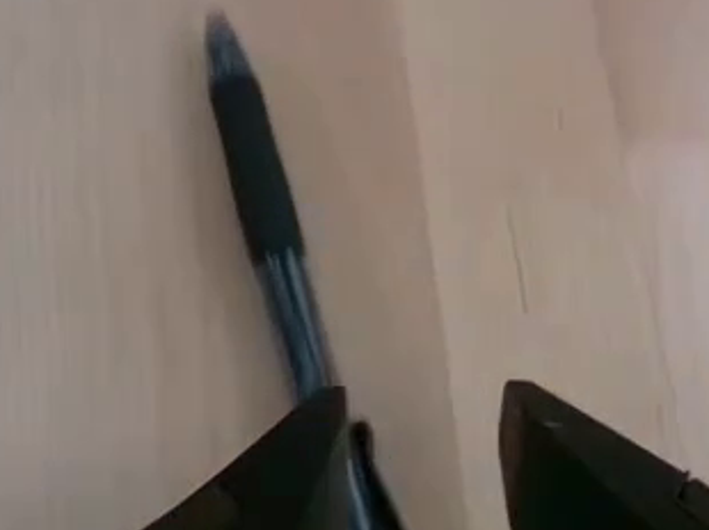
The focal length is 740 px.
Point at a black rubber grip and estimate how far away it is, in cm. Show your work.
Location: (250, 149)
Endpoints: (230, 79), (277, 251)
Size in the image = √((277 - 230)² + (251 - 79)²) = 178 px
Physical size ≈ 3.7 cm
Distance from the camera = focal length × physical size / size in the image = 740 × 3.7 / 178 = 15.4 cm
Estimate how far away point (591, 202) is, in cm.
16.1
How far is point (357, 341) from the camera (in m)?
0.146
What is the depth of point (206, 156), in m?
0.150
